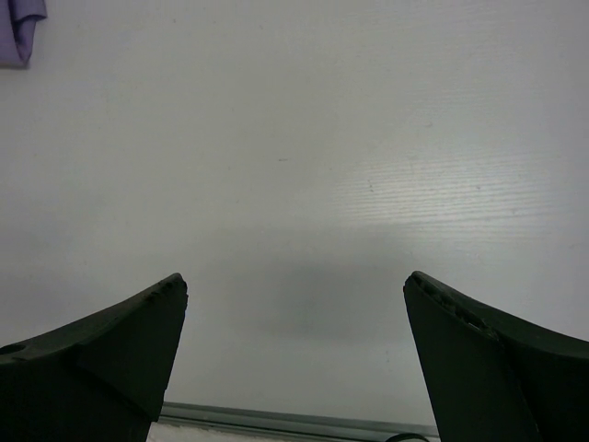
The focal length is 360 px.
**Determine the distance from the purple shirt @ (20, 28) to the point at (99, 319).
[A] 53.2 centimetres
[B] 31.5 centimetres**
A

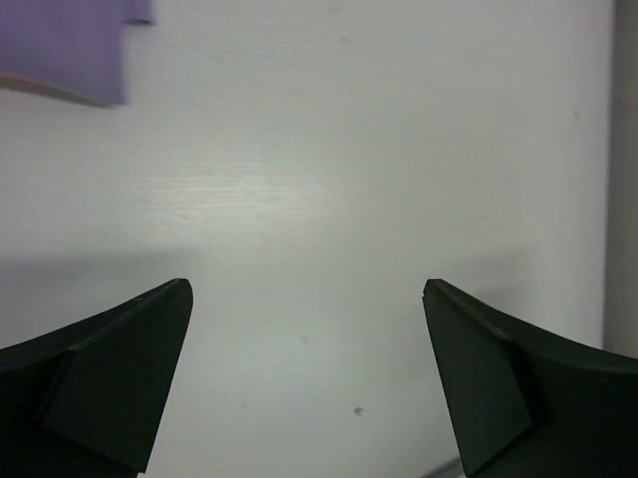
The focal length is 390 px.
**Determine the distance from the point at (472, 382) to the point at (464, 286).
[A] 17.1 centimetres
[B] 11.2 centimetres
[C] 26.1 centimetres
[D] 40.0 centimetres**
D

